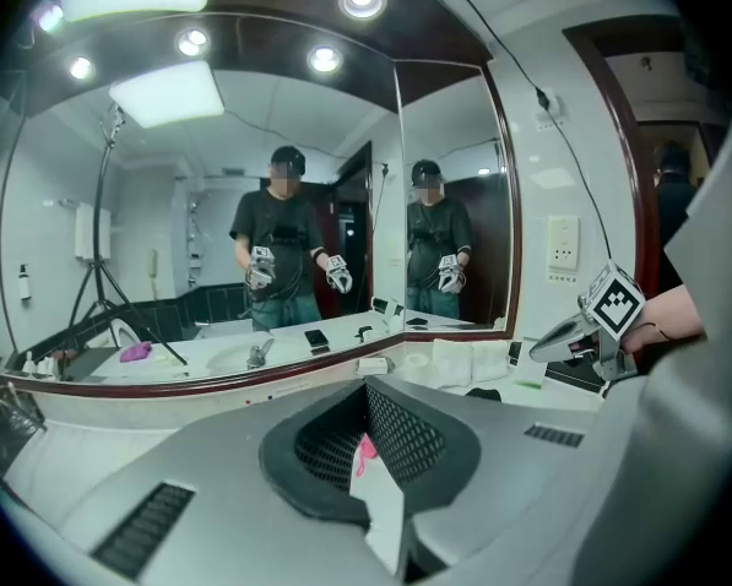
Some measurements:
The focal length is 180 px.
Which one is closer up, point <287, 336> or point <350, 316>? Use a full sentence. Checking point <287, 336> against point <350, 316>, the one with less depth is point <287, 336>.
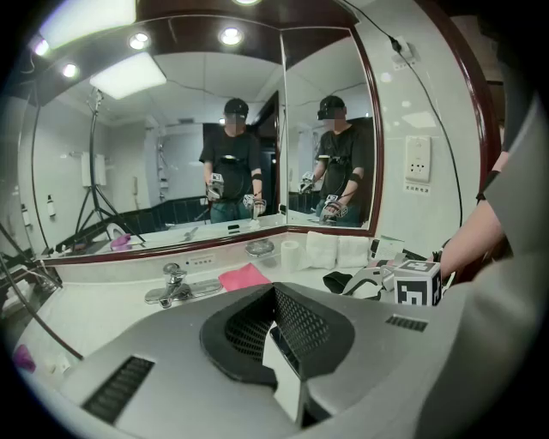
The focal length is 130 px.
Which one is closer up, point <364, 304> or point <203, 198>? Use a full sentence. Checking point <364, 304> against point <203, 198>, the one with less depth is point <364, 304>.
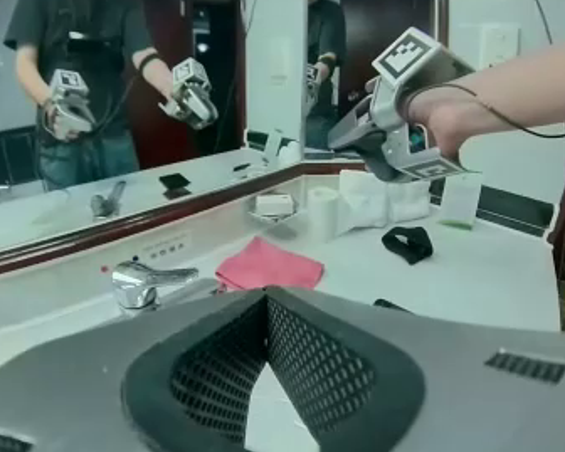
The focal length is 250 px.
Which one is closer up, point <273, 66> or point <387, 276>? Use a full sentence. Checking point <273, 66> against point <387, 276>, the one with less depth is point <387, 276>.
